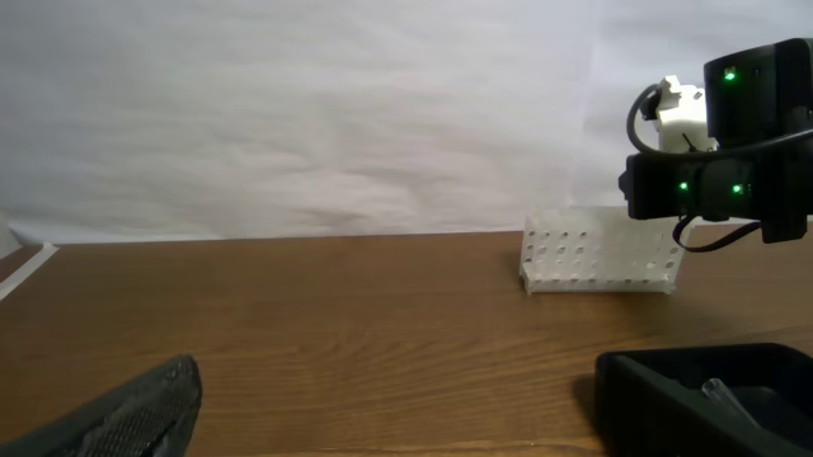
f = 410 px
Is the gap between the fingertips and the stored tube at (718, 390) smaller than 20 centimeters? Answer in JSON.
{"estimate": false}
